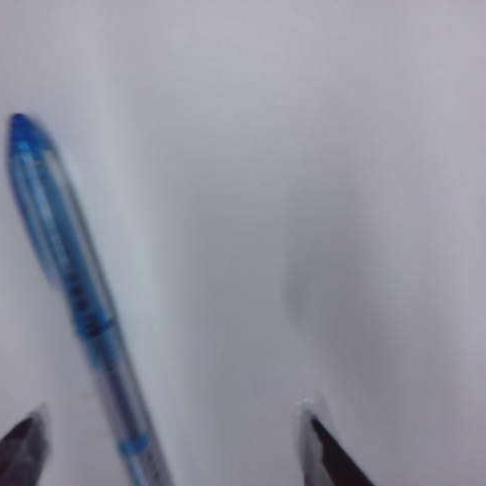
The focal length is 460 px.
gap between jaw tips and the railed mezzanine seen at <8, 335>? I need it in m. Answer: I don't see a railed mezzanine.
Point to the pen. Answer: <74, 294>
